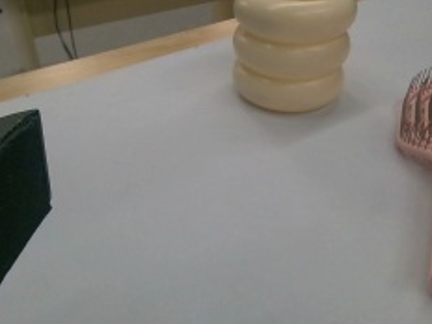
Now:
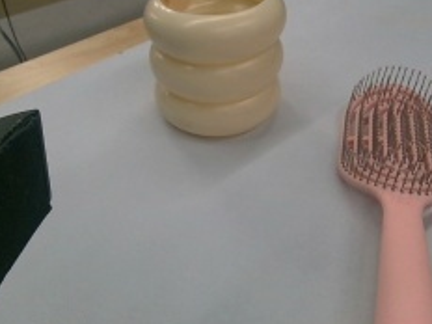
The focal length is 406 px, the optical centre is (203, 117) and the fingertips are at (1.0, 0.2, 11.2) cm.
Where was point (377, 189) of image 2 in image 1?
out of view
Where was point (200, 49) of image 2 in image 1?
[281, 29]
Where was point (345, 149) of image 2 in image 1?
[403, 129]
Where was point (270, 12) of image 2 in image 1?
[344, 5]
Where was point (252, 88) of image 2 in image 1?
[321, 70]
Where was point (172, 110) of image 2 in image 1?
[248, 86]
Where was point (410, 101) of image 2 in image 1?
out of view
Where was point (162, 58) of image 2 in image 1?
[245, 40]
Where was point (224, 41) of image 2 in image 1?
[302, 24]
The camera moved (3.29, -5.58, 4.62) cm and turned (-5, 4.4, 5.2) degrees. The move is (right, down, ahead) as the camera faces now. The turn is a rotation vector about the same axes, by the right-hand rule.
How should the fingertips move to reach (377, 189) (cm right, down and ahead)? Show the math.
Same point in image 1: out of view, so can't triangulate
Depth by eye ≈ 24.2 cm
Right of the camera = (x − centre x) × depth ÷ focal length = (377 − 203) × 24.2 ÷ 406 = 10.4 cm
Down from the camera = (y − centre y) × depth ÷ focal length = (189 − 117) × 24.2 ÷ 406 = 4.3 cm
Offset = (right, down, depth) − fingertips = (10.4, 4.3, 24.2) − (1.0, 0.2, 11.2) = (9.4, 4.1, 13.0) cm
If I closed now, would that point be between the fingertips? no
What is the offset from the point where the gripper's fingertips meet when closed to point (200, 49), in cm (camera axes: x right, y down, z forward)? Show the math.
Same point in image 1: (281, 29)
Lens distortion: small
Without the rotation = (281, 29) rotated by (5, -4.4, -5.2) degrees = (241, -13)
Parallax in y = -13 − 49 = -62 px
Pixels from centre = -13 − 117 = -130 px
Depth = (focal length × move down − pixels from centre × move ahead) ÷ parallax = (406 × (-5.58) − (-130) × 4.62) ÷ (-62) = (-2265.48 − (-600.6)) ÷ (-62) = -1664.88 ÷ (-62) = 26.9 cm
Right of the camera = (x − centre x) × depth ÷ focal length = (200 − 203) × 26.9 ÷ 406 = -0.2 cm
Down from the camera = (y − centre y) × depth ÷ focal length = (49 − 117) × 26.9 ÷ 406 = -4.5 cm
Offset = (right, down, depth) − fingertips = (-0.2, -4.5, 26.9) − (1.0, 0.2, 11.2) = (-1.2, -4.7, 15.7) cm
If I closed now, would that point be between the fingertips? no
